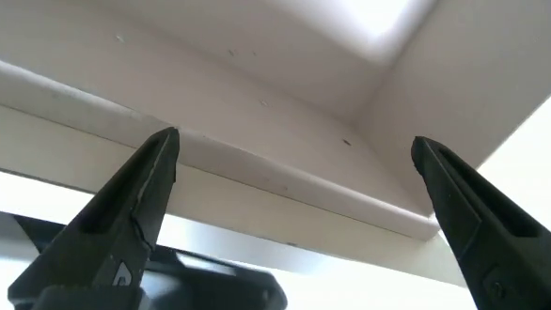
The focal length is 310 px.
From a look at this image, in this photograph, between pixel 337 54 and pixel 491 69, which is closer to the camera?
pixel 491 69

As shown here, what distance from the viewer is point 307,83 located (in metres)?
0.276

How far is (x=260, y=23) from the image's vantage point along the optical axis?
0.243 meters

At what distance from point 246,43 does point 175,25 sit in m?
0.056

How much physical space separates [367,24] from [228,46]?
0.116 meters

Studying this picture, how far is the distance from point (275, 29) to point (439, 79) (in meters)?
0.129

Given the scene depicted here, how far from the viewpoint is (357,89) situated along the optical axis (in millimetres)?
284

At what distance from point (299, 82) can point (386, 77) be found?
7.9 cm

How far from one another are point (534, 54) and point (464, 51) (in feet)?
0.148

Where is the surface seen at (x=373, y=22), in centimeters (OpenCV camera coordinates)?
(8.2, -11.1, 25.4)

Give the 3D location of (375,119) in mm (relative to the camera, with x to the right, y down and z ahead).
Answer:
(88, -31, 271)

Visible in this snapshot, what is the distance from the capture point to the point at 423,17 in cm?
24.8

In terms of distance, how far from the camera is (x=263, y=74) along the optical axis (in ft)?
0.865

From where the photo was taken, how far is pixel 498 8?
0.623 feet

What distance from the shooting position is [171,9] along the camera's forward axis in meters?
0.228

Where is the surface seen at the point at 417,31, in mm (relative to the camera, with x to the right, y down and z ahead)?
(117, -103, 253)

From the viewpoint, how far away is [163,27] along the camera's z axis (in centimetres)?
23.2

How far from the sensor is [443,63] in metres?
0.219

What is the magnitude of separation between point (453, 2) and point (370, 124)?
0.359 feet
